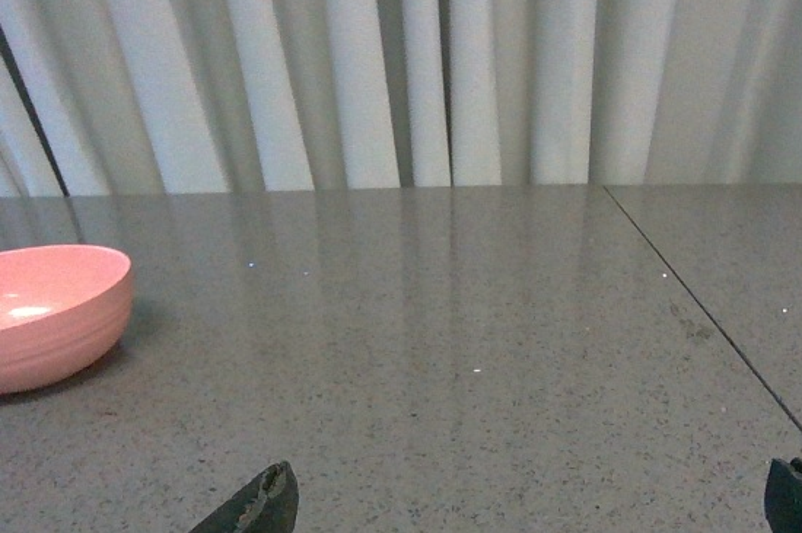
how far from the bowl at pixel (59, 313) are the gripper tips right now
Something like 0.31 meters.

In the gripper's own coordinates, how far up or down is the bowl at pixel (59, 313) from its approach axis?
Move the gripper 0.07 meters down.

